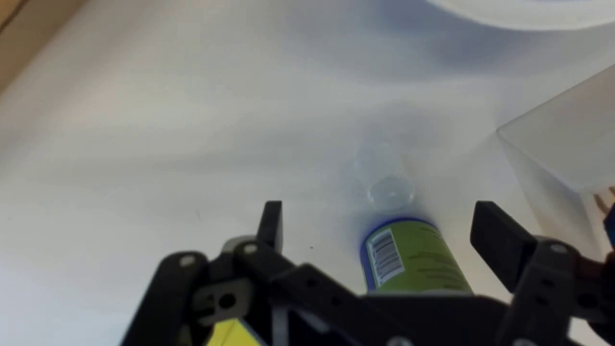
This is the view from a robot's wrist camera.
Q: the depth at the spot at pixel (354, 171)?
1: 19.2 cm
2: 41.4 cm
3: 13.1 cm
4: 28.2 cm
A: 1
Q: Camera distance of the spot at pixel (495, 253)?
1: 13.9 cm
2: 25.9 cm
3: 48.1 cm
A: 1
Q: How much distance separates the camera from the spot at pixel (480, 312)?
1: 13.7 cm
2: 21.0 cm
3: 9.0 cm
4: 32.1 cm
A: 3
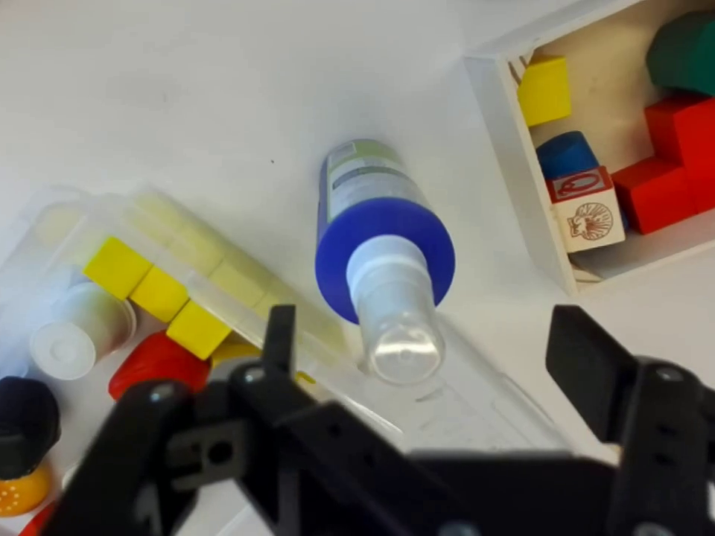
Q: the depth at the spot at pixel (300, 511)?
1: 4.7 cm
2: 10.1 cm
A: 2
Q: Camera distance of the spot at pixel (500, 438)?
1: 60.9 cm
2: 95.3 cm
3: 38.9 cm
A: 3
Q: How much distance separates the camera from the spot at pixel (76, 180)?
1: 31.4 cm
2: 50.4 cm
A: 1
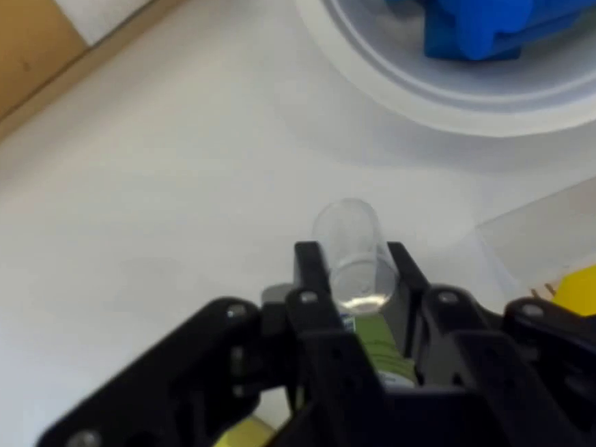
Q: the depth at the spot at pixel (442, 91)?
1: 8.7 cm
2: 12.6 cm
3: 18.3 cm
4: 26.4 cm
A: 3
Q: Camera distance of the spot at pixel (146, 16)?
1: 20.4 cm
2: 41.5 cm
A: 1
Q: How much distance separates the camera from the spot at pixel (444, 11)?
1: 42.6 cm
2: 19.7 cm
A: 2
